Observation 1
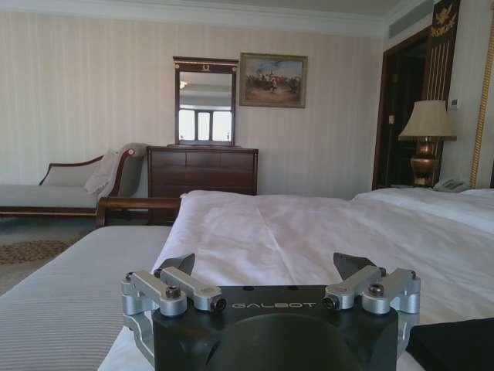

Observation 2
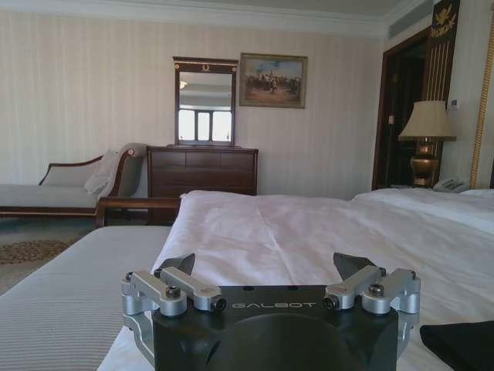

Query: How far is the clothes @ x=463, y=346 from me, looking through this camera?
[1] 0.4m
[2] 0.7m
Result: [1]
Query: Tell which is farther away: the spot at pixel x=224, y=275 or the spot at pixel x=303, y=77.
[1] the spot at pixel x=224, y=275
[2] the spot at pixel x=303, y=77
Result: [2]
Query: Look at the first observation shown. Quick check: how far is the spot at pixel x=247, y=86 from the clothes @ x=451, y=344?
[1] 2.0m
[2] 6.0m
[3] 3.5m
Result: [3]
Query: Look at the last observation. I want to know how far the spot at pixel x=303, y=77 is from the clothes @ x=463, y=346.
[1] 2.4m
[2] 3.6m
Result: [2]
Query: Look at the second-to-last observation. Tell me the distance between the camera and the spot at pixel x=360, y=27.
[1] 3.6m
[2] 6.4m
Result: [1]
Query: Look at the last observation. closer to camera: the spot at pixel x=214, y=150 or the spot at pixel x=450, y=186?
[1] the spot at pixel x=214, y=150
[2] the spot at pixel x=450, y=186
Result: [2]
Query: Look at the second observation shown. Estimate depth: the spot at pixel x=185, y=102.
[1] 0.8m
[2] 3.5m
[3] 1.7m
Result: [2]
